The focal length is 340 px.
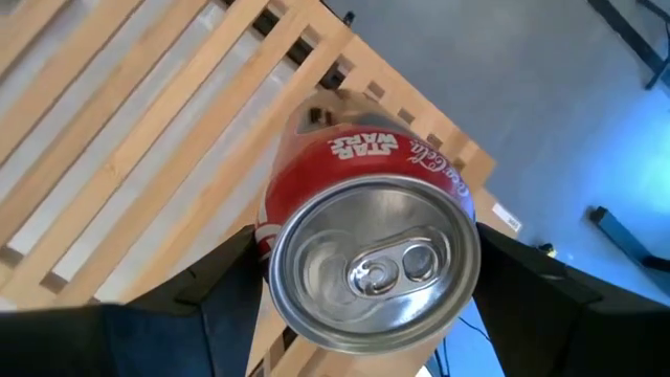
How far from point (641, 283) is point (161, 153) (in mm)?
2117

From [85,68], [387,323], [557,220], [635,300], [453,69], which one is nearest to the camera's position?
[635,300]

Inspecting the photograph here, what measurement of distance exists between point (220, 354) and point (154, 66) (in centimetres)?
18.3

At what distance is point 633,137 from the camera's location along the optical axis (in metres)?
1.52

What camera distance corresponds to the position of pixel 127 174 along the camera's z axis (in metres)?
0.20

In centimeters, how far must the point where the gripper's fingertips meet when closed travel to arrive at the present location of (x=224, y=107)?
14.2

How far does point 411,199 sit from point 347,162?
0.02 metres

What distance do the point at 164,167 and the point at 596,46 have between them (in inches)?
72.60

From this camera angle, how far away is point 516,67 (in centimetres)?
138.5

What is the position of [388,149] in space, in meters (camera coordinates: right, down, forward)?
(0.013, -0.010, 0.084)

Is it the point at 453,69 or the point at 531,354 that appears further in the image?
the point at 453,69

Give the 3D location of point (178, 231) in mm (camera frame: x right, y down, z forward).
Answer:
(-95, 26, 206)

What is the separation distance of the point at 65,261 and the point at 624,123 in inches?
77.68

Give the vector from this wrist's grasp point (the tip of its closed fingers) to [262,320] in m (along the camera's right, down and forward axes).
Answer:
(-0.058, 0.068, 0.113)

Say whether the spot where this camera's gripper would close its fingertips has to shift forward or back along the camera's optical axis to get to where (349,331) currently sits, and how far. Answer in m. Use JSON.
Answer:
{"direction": "back", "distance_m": 0.020}

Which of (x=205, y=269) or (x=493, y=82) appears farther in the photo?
(x=493, y=82)

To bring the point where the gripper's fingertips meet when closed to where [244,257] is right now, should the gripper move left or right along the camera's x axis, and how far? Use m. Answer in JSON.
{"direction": "left", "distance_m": 0.033}

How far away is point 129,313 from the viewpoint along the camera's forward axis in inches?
1.89

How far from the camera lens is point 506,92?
54.45 inches

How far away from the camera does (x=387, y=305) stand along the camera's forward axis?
0.289ft

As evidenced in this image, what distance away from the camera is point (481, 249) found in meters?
0.09

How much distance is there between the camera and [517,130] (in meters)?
1.41

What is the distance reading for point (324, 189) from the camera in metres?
0.08

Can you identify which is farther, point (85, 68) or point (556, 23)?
point (556, 23)

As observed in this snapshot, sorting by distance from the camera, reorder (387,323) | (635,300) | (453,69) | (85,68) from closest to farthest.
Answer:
(635,300) → (387,323) → (85,68) → (453,69)

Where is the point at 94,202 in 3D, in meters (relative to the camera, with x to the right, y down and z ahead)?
(-0.140, 0.008, 0.197)

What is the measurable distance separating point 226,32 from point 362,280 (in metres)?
0.18
